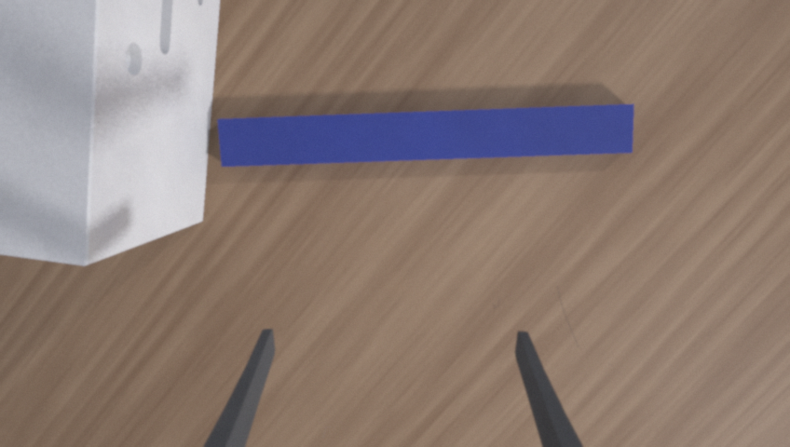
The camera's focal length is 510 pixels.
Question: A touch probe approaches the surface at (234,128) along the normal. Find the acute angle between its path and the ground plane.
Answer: Approximately 90 deg

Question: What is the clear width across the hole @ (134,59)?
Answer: Approximately 0.9 cm

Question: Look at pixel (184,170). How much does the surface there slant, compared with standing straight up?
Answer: Approximately 0 deg

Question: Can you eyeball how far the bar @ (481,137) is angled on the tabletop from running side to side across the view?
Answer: Approximately 2 deg

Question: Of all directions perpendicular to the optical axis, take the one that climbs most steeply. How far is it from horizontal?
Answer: Approximately 9 deg

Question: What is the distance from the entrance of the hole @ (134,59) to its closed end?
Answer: Approximately 0.3 cm

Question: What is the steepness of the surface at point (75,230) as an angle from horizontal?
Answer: Approximately 0 deg

